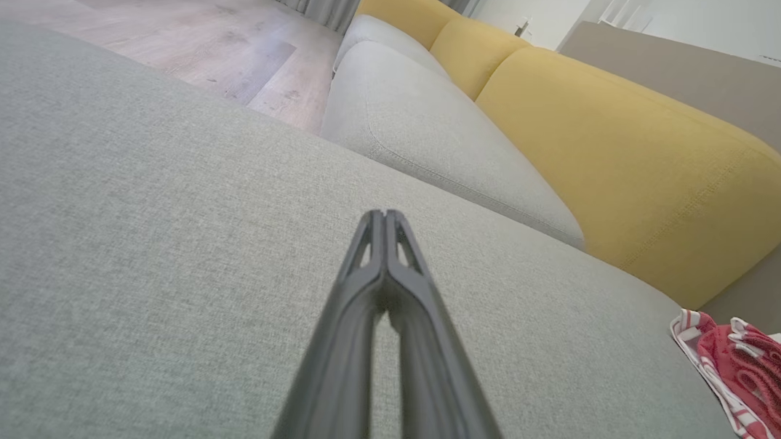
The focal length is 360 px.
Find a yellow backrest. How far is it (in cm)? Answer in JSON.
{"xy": [680, 190], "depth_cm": 68.0}
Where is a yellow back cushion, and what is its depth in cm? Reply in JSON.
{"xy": [473, 45], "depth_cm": 193.5}
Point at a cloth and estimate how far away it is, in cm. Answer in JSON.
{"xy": [750, 365], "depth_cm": 34.2}
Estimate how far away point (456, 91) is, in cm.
134.0
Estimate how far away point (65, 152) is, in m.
0.201
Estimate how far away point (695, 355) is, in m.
0.387
